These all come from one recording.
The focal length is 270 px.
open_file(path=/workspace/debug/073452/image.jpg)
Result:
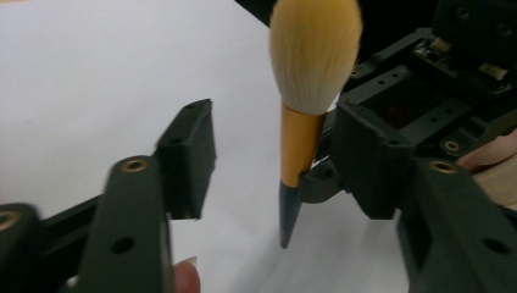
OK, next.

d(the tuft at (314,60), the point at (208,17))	403 mm
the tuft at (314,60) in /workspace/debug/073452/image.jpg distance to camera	79 mm
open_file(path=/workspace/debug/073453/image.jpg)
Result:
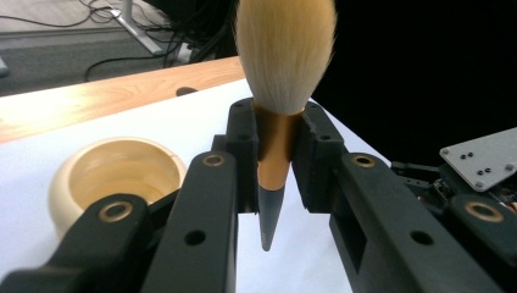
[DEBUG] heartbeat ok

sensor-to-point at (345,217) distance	82 mm
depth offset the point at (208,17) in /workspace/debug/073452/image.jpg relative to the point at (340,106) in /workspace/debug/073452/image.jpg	324 mm
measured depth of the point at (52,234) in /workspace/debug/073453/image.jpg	246 mm
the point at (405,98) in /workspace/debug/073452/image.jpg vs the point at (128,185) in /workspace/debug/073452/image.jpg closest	The point at (128,185) in /workspace/debug/073452/image.jpg
